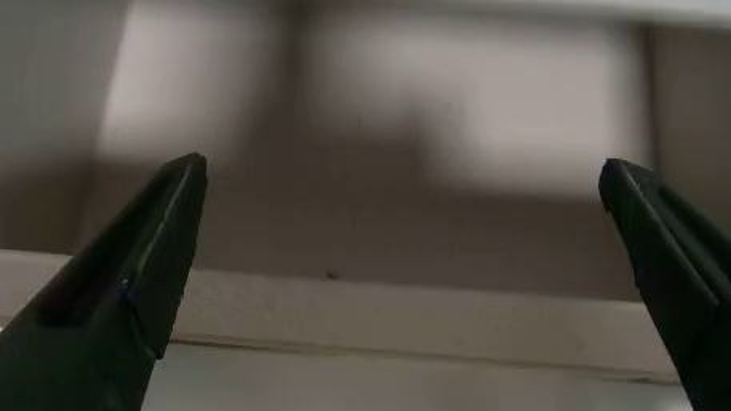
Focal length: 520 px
Operator: Are the camera and pixel (x=120, y=141) separated by more than 50 cm? True or false?
Robot: false
Operator: What's the camera depth reading for pixel (x=519, y=239)? Round it.
Robot: Looks like 31 cm.
Operator: Estimate the camera's range to pixel (x=579, y=231). Round it.
Robot: The camera is 31 cm from pixel (x=579, y=231).
Operator: Camera distance of pixel (x=672, y=120)? Round it.
Robot: Its depth is about 29 cm.
Operator: What distance separates pixel (x=672, y=120) from pixel (x=730, y=7)? Round it.
Robot: That's roughly 15 cm.
